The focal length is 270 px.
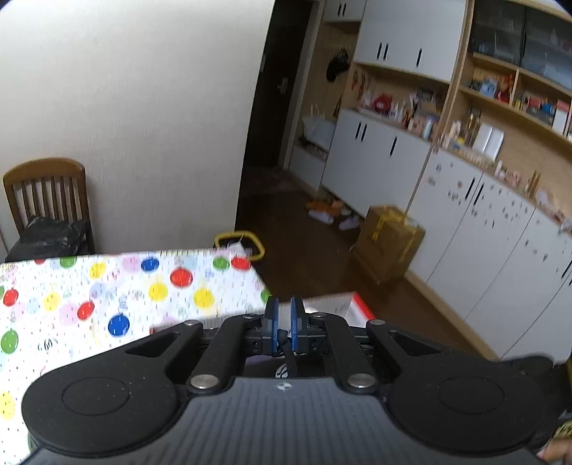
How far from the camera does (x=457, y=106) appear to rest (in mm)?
1364

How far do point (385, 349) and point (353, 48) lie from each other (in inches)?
120.17

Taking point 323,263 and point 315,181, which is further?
point 315,181

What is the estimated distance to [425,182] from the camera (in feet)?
5.260

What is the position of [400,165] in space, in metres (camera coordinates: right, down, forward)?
(0.848, -0.529, 1.754)

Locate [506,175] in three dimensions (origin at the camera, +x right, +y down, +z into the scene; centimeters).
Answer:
(149.6, -42.3, 129.8)

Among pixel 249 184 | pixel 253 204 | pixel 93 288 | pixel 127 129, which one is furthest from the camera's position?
pixel 249 184

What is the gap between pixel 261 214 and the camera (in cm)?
220.9

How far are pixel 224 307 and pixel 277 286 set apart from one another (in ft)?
3.723

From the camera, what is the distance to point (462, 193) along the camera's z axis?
4.527 feet

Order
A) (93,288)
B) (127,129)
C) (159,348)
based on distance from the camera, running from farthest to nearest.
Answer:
(127,129) → (93,288) → (159,348)

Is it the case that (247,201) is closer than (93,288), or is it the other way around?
(93,288)

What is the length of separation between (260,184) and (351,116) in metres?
1.125

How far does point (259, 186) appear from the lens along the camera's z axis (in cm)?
261.2

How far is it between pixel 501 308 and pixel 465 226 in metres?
0.582

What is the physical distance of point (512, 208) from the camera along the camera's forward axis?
43.34 inches

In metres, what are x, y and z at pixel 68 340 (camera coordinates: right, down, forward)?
(-0.329, 0.156, 0.289)

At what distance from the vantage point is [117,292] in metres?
0.396

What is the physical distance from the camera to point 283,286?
1.566m

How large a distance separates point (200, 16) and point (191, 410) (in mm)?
1165

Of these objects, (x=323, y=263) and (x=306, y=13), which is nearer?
(x=323, y=263)

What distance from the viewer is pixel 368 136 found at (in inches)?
77.38

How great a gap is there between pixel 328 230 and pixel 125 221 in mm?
1585
